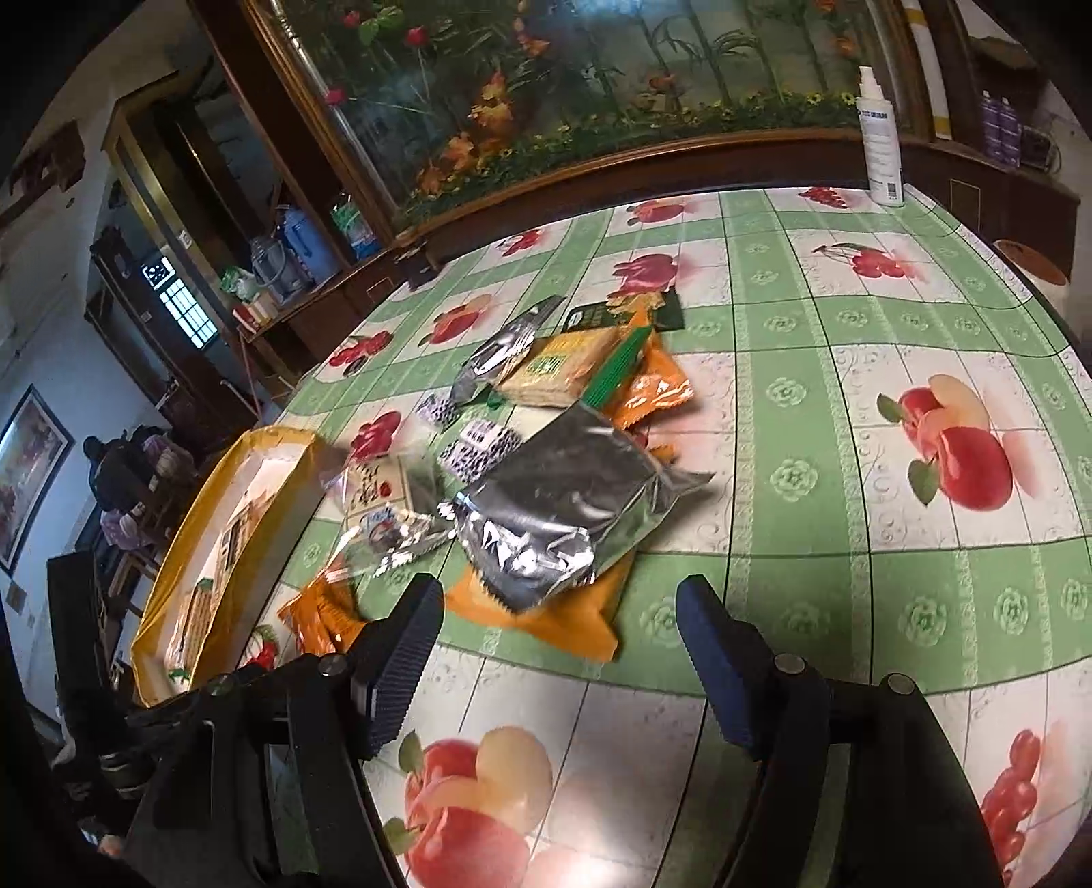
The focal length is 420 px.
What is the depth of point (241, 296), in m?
1.468
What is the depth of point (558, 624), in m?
0.152
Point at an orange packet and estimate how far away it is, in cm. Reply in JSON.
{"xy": [560, 615], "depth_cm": 15.3}
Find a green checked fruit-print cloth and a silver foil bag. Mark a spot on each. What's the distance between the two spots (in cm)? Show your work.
Green checked fruit-print cloth: pixel (854, 479), depth ≈ 15.3 cm
Silver foil bag: pixel (566, 506), depth ≈ 15.2 cm
Difference in the image plane ≈ 12.9 cm
Depth difference = 15.3 - 15.2 = 0.1 cm
Straight-line distance = √(difference in the image plane² + depth difference²) = √(12.9² + 0.1²) = 12.9 cm
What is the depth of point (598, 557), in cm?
14.4
